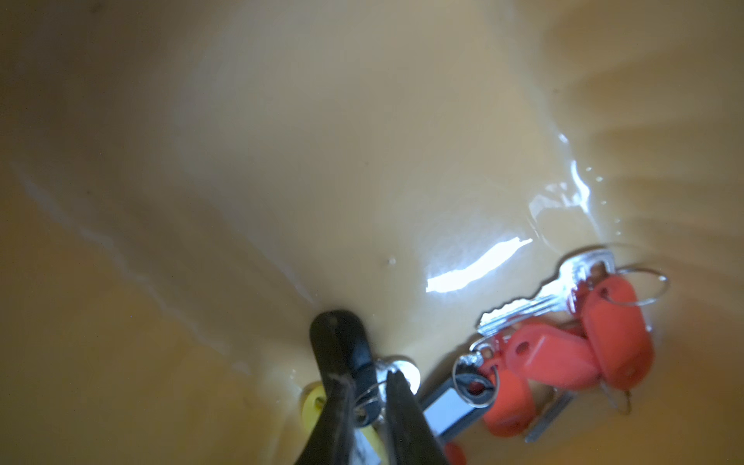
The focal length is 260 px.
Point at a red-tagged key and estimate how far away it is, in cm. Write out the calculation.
Location: (618, 336)
Edge pixels: (589, 343), (645, 323)
Size in pixels = sqrt((645 - 589)**2 + (343 - 323)**2) = 59 px
Physical size ~ 2.3 cm
Distance from the camera = focal length * physical size / size in pixels = 260 * 2.3 / 59 = 10.1 cm
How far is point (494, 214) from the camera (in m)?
0.088
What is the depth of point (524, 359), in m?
0.101
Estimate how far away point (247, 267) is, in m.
0.094
